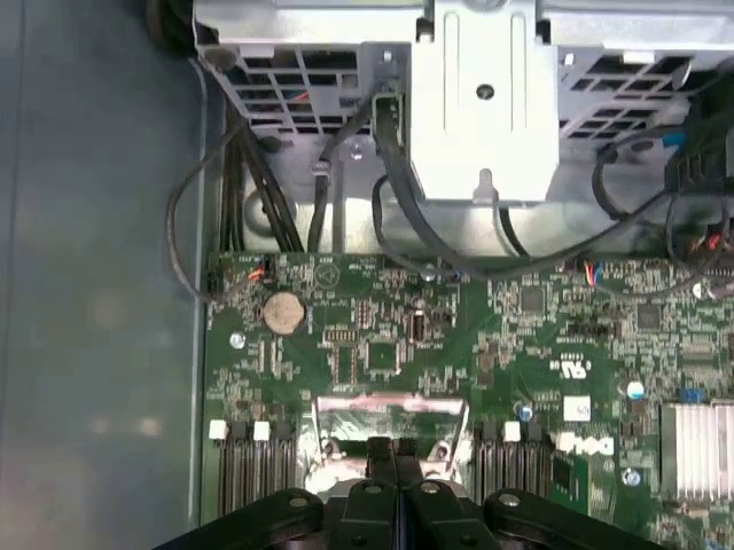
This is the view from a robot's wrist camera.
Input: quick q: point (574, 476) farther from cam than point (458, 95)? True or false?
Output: true
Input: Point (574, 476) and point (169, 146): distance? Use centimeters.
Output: 22.2 centimetres or so.
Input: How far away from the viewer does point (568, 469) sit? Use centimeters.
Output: 19.9 centimetres from the camera.
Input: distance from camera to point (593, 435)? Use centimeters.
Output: Somewhere near 22.2 centimetres.
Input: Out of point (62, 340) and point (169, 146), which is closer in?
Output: Point (62, 340) is the nearer one.
